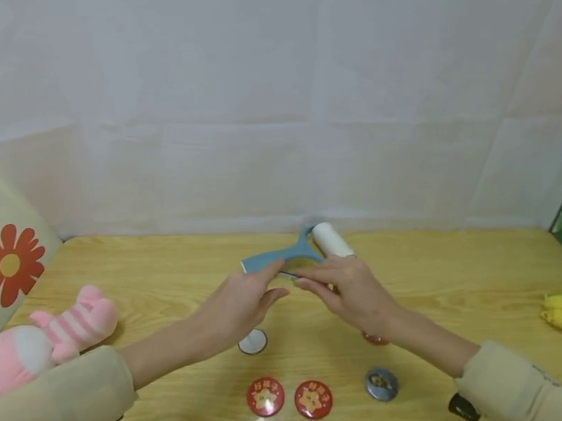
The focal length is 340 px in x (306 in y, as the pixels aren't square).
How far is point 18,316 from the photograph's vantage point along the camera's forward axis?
557mm

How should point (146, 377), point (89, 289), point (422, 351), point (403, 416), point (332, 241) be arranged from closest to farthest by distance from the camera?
point (146, 377) → point (422, 351) → point (403, 416) → point (89, 289) → point (332, 241)

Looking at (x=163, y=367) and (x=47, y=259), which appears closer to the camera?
(x=163, y=367)

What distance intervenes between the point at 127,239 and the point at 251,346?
0.348m

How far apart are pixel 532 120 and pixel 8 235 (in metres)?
0.897

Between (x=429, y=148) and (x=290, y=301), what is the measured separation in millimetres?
378

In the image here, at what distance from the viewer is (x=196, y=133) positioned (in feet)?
1.868

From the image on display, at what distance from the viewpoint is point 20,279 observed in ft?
1.912

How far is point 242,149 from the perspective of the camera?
23.29 inches

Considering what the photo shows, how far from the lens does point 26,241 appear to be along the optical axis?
586 mm

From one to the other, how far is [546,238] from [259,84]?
653mm

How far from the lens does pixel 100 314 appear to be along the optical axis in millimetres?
495

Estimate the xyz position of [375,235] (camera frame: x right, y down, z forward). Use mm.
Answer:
(194, 55, 707)

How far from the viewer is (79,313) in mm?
501

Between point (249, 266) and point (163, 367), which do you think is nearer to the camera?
point (163, 367)

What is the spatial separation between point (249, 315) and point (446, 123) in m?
0.467

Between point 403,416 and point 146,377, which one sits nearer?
point 146,377

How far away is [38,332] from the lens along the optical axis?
1.525ft

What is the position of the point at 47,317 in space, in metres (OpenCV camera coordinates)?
(-0.349, 0.175, 0.511)

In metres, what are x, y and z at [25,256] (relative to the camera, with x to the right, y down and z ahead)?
(-0.444, 0.088, 0.590)

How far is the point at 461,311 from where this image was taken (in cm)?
57.2

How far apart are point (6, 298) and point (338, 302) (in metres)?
0.529

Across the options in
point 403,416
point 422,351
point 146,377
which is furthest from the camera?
point 403,416
